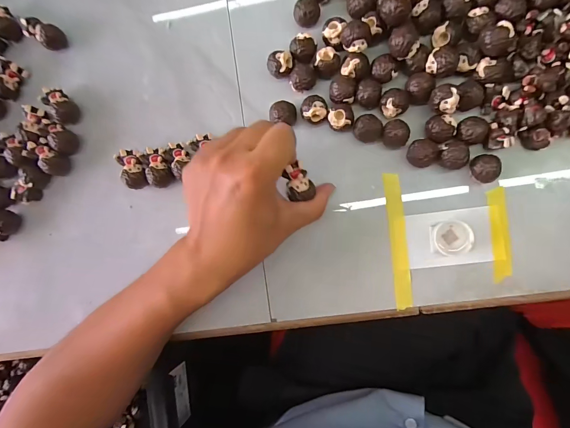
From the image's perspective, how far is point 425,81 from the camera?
28.3cm

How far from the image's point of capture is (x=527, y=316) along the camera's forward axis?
54.1 cm

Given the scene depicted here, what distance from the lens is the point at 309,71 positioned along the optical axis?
298mm

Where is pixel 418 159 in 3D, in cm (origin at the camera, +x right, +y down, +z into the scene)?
(11.7, -4.8, 28.4)

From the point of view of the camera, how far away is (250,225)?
23.6cm

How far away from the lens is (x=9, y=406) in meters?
0.268

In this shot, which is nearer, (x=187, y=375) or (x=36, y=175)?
(x=36, y=175)

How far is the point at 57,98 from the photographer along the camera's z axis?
33.1cm

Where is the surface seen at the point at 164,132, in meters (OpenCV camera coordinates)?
(-0.124, -0.085, 0.334)

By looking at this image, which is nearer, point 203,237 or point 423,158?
point 203,237

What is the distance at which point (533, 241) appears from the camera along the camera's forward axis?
11.33 inches

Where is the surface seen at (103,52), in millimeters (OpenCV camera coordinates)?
(-193, -173, 344)

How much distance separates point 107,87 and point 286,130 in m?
0.230

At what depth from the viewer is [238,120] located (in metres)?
0.329

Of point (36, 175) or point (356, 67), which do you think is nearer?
point (356, 67)

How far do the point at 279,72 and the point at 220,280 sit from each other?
0.200 m

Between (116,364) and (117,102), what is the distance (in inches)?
10.12

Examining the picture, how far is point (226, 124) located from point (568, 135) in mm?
312

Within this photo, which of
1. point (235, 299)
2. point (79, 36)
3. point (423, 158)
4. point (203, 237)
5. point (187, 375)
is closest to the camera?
point (203, 237)

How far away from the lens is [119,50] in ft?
1.131

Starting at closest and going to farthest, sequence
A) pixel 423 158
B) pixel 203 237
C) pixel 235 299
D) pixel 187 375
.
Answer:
pixel 203 237 → pixel 423 158 → pixel 235 299 → pixel 187 375

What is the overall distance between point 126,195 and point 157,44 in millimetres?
162

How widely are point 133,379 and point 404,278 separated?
262mm
